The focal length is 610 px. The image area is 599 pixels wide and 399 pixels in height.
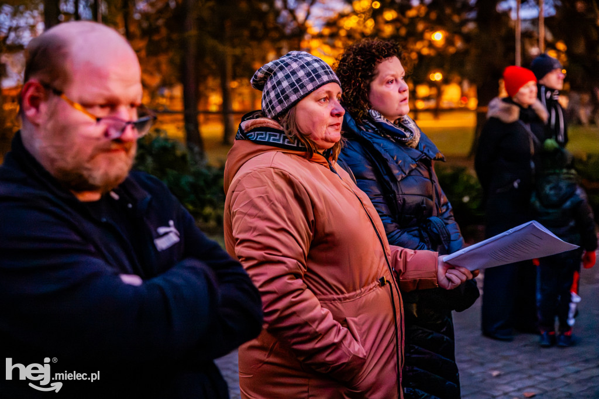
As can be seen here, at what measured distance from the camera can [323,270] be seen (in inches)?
96.0

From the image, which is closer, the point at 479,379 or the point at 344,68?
the point at 344,68

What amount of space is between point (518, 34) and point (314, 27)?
1001 centimetres

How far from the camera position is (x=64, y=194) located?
1382 millimetres

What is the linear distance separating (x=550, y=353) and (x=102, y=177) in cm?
512

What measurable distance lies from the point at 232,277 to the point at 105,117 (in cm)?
52

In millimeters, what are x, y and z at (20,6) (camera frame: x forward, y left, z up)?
(9477, 4341, 3011)

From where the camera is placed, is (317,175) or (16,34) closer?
(317,175)

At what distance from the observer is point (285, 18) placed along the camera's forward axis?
21.3 meters

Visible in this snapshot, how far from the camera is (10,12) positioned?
9.53 metres

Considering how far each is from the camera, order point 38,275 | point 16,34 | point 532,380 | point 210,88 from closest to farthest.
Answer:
1. point 38,275
2. point 532,380
3. point 16,34
4. point 210,88

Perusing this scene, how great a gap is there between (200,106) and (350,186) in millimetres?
22288

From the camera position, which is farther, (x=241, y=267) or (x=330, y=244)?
(x=330, y=244)

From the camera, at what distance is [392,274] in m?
2.71

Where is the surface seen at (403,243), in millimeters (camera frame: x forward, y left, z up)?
(3033, -518, -217)

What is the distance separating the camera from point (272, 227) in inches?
89.7

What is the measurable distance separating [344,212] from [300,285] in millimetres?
366

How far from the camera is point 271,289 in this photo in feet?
7.34

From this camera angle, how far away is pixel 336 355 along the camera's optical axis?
2275 millimetres

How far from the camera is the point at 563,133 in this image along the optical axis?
612 centimetres

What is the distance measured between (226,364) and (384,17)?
12945mm

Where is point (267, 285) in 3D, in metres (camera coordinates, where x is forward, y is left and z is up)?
(2.25, 0.12, -0.32)

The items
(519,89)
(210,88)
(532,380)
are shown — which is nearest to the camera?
(532,380)
